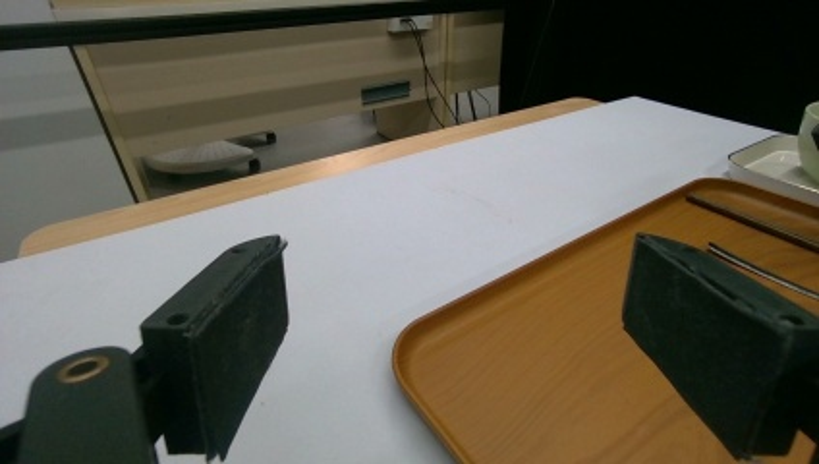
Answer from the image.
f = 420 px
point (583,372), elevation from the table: 0.0 inches
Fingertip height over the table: 4.7 inches
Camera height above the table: 7.3 inches
